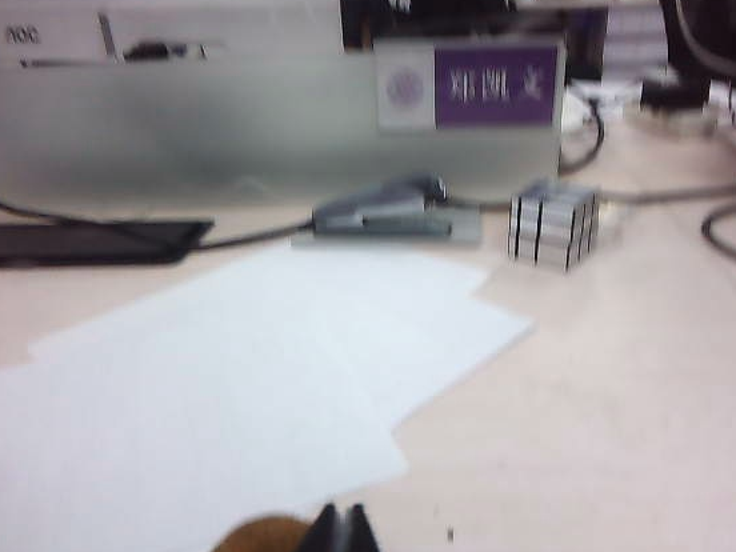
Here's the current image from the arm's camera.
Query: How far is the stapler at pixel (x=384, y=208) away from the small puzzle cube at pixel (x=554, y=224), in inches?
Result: about 6.4 in
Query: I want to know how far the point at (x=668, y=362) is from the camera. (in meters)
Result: about 0.377 m
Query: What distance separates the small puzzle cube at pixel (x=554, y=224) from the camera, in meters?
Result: about 0.490 m
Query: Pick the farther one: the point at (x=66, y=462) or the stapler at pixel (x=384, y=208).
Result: the stapler at pixel (x=384, y=208)
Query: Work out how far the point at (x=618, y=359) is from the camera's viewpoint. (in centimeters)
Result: about 38.3 cm
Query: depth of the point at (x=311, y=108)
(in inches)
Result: about 25.2 in
